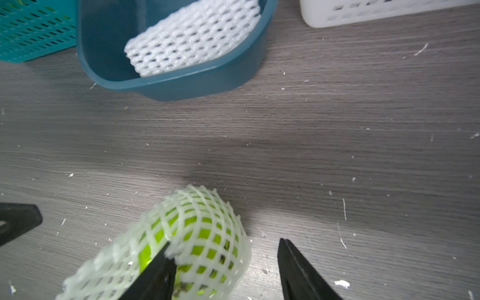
Is the dark teal plastic tub at pixel <112, 21> right or left of the gripper's fingertips from this viewpoint?
A: right
B: left
Answer: B
Right or left: which way would the white basket at pixel <322, 13> need to move to be horizontally centred in the frame?
A: left
B: right
Answer: A
